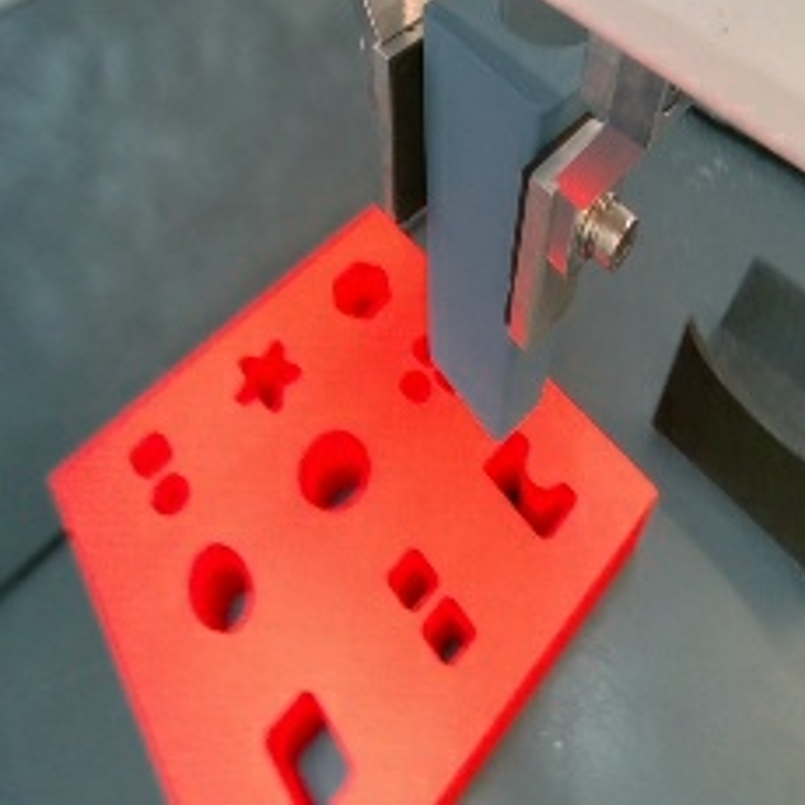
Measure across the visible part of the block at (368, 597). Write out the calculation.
Physical span ~ 23.5 cm
Edge pixels: (157, 386), (501, 730)
Span in pixels = sqrt((501 - 157)**2 + (730 - 386)**2) = 486 px
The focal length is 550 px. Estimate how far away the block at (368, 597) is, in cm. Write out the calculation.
Depth = focal length * physical span / span in pixels = 550 * 23.5 / 486 = 26.6 cm
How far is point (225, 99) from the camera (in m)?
0.36
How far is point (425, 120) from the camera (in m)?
0.14
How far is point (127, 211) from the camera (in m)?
0.34
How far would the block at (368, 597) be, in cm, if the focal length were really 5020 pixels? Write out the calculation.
Depth = focal length * physical span / span in pixels = 5020 * 23.5 / 486 = 242.7 cm
